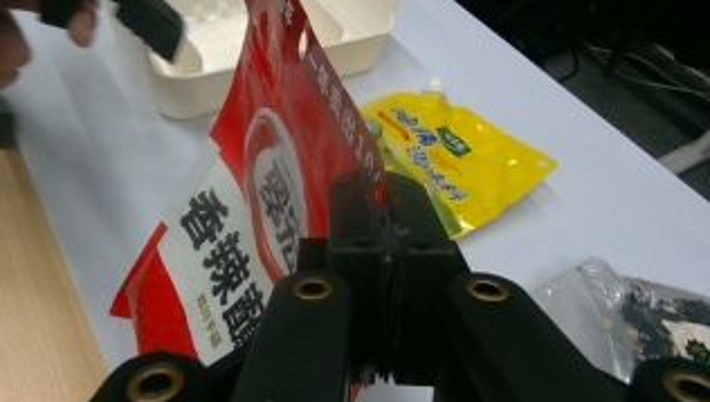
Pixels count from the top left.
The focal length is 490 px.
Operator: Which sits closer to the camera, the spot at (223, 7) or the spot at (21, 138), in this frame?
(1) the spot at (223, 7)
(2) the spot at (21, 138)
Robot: 2
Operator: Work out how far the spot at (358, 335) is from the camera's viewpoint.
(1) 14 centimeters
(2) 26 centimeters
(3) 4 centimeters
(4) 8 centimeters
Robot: 4
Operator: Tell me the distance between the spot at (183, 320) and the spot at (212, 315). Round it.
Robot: 2 centimeters.
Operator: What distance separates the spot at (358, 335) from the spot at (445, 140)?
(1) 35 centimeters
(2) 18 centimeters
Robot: 1
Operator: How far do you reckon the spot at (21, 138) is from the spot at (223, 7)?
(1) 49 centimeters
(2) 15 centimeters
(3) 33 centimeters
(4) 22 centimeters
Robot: 4
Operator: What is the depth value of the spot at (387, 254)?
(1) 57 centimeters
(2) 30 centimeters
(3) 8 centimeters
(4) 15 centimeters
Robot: 3
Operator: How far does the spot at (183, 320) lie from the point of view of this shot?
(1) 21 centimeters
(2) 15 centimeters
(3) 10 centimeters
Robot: 1
